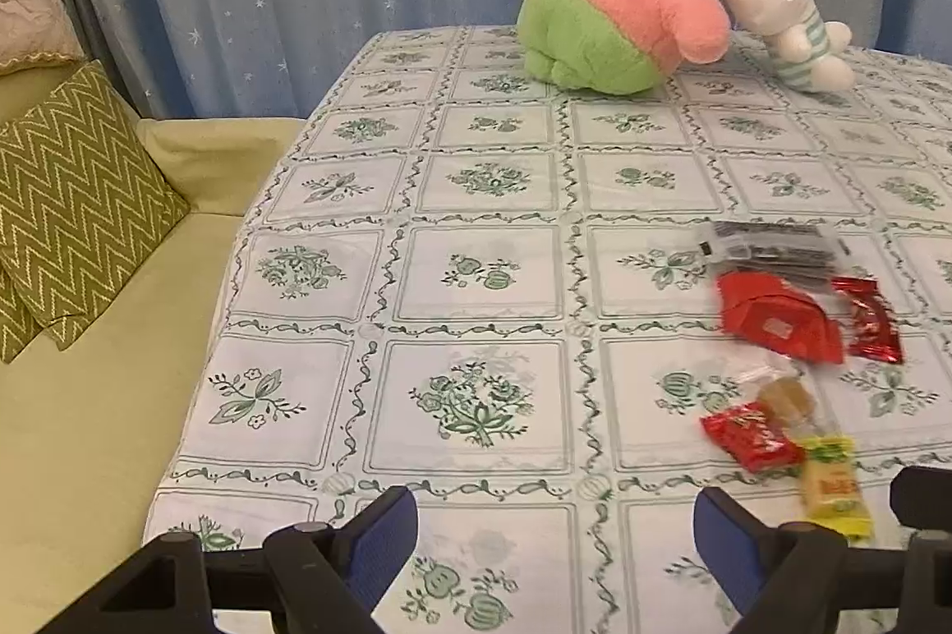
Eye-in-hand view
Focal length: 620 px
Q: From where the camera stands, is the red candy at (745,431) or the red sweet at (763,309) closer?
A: red candy
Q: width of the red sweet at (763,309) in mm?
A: 31
